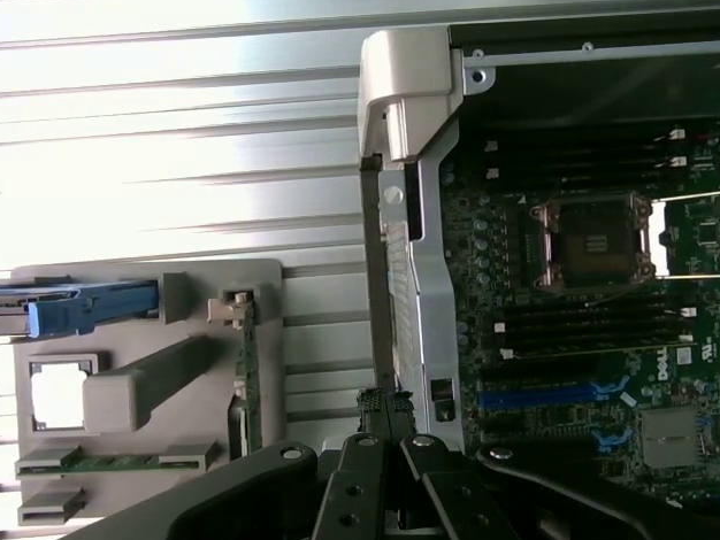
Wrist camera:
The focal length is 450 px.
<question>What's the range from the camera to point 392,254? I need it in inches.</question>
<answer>12.0 inches</answer>
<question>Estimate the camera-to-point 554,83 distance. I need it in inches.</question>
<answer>9.5 inches</answer>
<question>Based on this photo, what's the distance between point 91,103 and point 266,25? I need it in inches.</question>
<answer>6.2 inches</answer>
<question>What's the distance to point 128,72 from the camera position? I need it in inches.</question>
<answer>14.5 inches</answer>
